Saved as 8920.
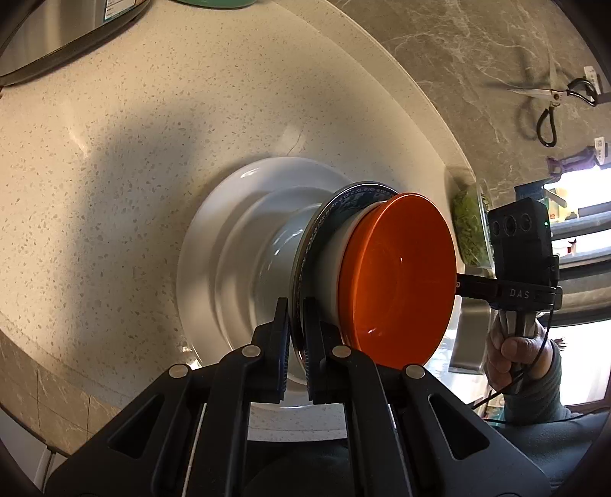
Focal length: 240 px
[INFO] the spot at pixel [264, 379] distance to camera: 68 mm
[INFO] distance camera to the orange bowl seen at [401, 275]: 195 mm
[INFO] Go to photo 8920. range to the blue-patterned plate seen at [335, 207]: 146 mm
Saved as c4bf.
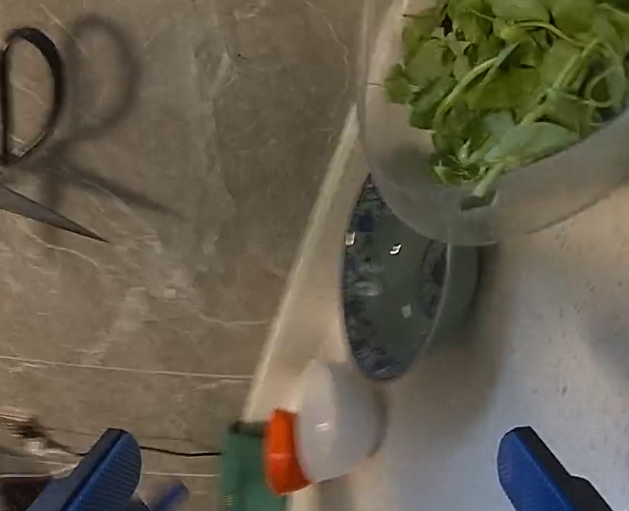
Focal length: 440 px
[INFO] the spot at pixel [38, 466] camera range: 751 mm
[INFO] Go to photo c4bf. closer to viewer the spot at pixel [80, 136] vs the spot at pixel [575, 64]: The spot at pixel [575, 64]
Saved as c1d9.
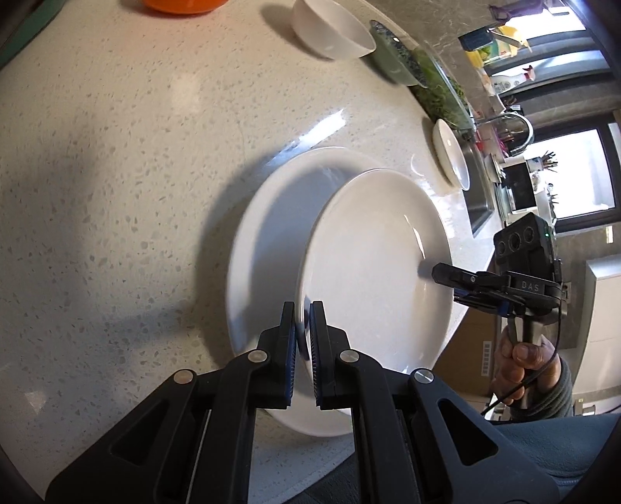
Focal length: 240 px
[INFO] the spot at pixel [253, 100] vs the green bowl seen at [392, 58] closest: The spot at pixel [253, 100]
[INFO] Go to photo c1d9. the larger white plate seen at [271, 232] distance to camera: 146 mm
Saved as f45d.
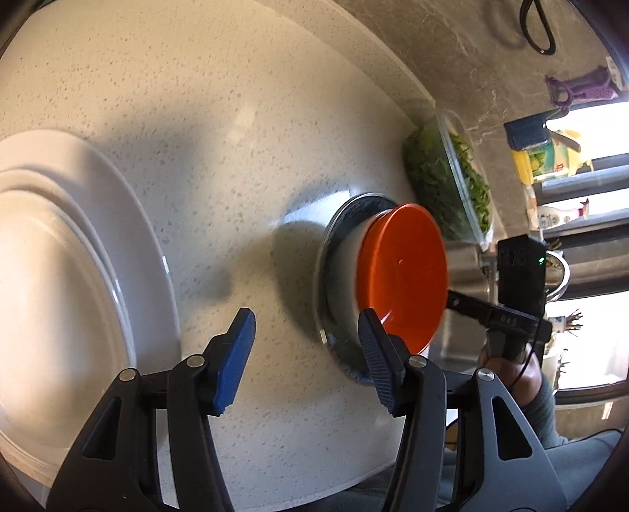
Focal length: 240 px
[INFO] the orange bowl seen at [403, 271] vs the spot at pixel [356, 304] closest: The spot at pixel [356, 304]
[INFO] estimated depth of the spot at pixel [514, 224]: 691 mm
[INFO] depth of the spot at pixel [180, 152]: 138 mm
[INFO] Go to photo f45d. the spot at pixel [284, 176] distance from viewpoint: 194 mm
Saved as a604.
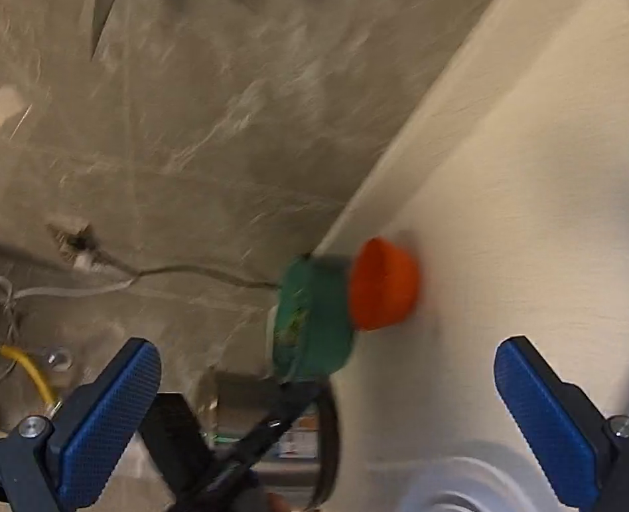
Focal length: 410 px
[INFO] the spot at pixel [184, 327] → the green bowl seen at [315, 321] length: 420 mm
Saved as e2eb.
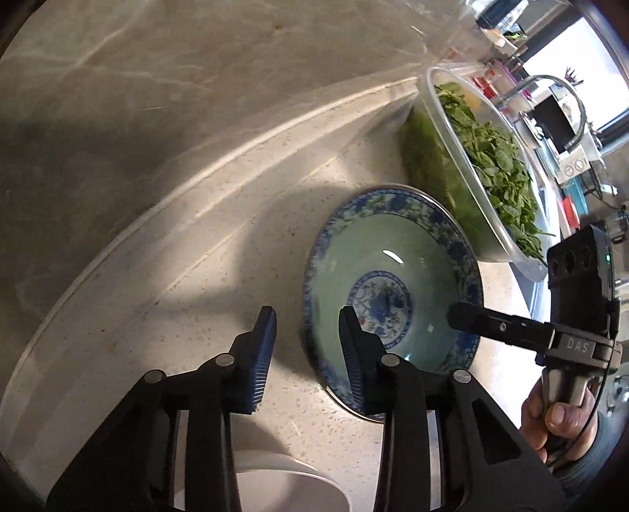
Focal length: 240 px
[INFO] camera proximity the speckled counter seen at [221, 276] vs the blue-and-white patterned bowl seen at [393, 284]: The speckled counter
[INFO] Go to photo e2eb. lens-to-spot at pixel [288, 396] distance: 159 mm
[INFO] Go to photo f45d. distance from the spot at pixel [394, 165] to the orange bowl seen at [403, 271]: 209 mm
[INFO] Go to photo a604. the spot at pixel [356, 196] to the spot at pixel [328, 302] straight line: 165 mm
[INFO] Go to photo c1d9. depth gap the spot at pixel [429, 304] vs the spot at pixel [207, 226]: 71 mm
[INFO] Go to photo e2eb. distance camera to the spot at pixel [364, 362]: 80 mm
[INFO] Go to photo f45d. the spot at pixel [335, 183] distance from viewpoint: 235 mm
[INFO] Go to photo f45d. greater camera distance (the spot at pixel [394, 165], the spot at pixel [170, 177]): The spot at pixel [394, 165]
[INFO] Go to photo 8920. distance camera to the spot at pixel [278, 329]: 96 mm
